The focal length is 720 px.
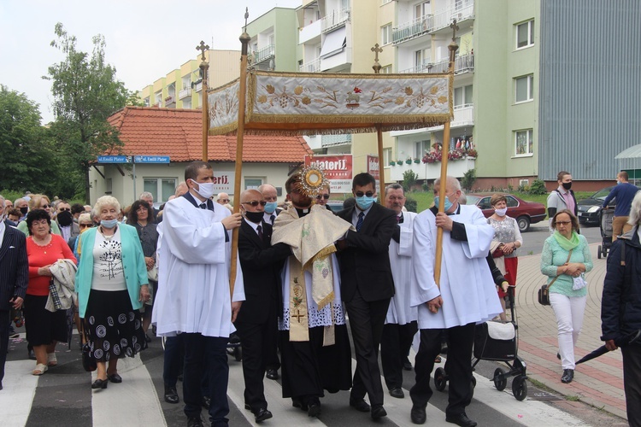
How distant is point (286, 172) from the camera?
1058 inches

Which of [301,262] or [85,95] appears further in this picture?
[85,95]

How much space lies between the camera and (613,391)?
24.1ft

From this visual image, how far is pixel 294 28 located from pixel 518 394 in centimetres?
5420

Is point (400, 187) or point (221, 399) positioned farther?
point (400, 187)

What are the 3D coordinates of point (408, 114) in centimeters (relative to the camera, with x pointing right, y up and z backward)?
(88, 98, -714)

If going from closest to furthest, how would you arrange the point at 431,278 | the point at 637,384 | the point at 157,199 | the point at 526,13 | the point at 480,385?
1. the point at 637,384
2. the point at 431,278
3. the point at 480,385
4. the point at 157,199
5. the point at 526,13

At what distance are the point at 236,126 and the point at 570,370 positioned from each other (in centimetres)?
436

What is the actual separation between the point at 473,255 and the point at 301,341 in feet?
5.57

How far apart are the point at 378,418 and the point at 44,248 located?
4.53m

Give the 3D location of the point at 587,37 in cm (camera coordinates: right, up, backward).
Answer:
(1349, 892, -3638)

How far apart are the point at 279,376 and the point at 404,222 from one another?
2.26 metres

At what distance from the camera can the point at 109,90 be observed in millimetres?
28672

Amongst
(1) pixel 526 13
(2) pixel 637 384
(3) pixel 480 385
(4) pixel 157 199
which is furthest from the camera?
(1) pixel 526 13

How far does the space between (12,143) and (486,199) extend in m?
20.2

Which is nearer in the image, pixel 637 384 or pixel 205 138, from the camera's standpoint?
pixel 637 384

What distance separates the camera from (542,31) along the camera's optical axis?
35250 millimetres

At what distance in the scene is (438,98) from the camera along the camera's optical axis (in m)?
7.19

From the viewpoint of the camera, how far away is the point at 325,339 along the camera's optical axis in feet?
21.4

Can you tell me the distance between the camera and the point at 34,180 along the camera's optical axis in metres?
31.8

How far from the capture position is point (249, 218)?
6.53m

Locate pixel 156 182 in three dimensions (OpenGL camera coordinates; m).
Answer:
(-5.80, 1.11, -25.53)

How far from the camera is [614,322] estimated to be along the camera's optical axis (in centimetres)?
528
